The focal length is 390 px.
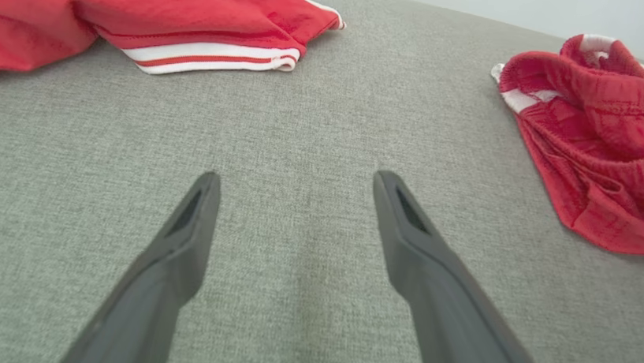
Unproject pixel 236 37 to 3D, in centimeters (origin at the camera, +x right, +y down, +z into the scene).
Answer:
(-4.8, -8.1, 20.8)

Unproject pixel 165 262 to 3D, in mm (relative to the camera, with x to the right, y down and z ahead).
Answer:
(-31, 16, 74)

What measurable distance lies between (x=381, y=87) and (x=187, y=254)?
0.181 metres

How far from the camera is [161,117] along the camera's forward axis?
0.179 metres

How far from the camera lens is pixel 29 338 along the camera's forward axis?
119 mm

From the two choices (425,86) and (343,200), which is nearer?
(343,200)

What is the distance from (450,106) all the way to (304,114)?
0.092 meters

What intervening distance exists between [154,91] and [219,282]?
0.106 meters

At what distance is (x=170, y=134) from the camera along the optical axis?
0.569 feet

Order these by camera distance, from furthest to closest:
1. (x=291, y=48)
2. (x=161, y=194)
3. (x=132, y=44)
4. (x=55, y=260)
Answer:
1. (x=291, y=48)
2. (x=132, y=44)
3. (x=161, y=194)
4. (x=55, y=260)

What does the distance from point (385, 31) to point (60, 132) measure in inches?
9.00

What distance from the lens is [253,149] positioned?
0.179 m

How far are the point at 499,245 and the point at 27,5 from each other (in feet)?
0.762

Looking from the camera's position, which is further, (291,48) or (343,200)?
(291,48)

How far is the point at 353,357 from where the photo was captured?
0.461ft

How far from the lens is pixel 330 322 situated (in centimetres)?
14.5

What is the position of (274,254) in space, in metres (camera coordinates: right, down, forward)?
(-0.019, 0.028, 0.153)

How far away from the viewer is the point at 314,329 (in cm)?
14.2

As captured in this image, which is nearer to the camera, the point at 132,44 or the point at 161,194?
the point at 161,194

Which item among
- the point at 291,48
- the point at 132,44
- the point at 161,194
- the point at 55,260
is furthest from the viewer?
the point at 291,48

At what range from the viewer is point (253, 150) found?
0.589 feet

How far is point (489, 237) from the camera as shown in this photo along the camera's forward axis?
0.597 ft

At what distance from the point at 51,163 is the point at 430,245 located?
0.154 meters
